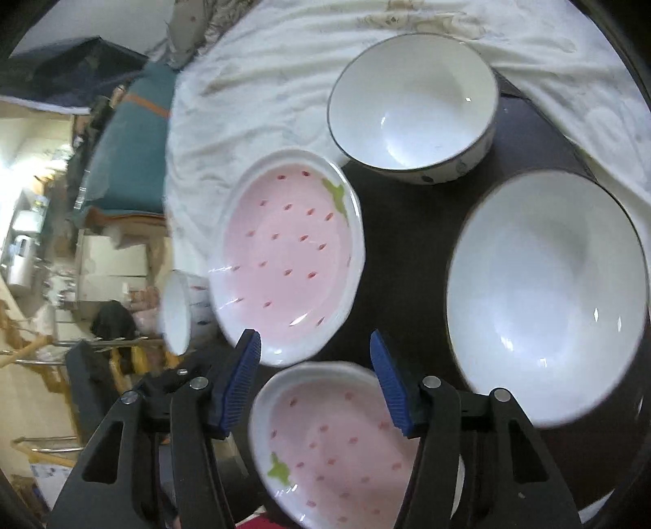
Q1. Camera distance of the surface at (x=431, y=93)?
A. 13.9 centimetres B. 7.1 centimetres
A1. A.

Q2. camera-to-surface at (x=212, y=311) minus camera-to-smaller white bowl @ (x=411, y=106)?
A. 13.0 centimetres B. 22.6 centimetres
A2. A.

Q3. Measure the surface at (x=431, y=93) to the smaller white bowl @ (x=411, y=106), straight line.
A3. 2.0 centimetres

